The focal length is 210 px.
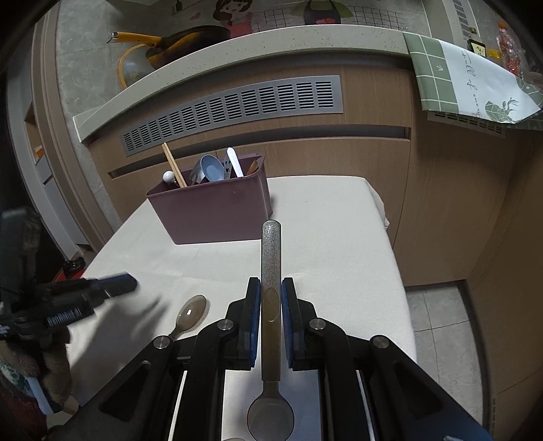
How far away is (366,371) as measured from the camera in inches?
2.24

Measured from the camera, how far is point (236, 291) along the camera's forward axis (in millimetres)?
244

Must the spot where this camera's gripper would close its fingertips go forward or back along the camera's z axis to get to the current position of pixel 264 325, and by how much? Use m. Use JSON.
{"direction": "back", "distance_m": 0.026}

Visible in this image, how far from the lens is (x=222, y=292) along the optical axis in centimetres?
24.5

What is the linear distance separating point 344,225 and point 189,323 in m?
0.252

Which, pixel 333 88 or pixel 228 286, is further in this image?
pixel 333 88

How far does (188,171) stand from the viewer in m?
0.329

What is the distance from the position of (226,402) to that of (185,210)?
253 millimetres

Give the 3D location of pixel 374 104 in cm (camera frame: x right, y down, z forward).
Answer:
(20.3, -24.3, 31.7)

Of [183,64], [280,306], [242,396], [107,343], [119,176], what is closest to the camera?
[280,306]

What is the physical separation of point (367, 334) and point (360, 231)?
157 millimetres

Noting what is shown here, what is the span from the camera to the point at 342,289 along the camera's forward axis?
21.9 centimetres

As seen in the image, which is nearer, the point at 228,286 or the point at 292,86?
the point at 228,286

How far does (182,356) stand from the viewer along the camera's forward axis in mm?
64

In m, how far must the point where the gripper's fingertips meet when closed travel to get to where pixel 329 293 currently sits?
0.115

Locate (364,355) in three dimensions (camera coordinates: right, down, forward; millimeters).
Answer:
(35, 47, 61)

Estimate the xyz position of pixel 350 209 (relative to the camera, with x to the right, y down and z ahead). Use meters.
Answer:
(0.134, -0.034, 0.331)

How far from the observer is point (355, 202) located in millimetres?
343

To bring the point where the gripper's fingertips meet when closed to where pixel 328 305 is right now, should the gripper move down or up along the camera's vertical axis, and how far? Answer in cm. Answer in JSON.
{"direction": "down", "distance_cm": 4.5}

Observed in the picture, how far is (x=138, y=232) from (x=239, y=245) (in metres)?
0.264

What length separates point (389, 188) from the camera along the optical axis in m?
0.417

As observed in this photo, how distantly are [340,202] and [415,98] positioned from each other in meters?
0.281

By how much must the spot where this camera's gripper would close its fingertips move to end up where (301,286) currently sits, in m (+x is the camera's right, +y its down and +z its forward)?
(0.035, 0.030, 0.104)

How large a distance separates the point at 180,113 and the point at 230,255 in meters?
0.354

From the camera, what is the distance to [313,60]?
0.288 m

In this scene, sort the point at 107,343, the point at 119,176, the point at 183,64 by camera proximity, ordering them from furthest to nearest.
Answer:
the point at 119,176 > the point at 183,64 > the point at 107,343
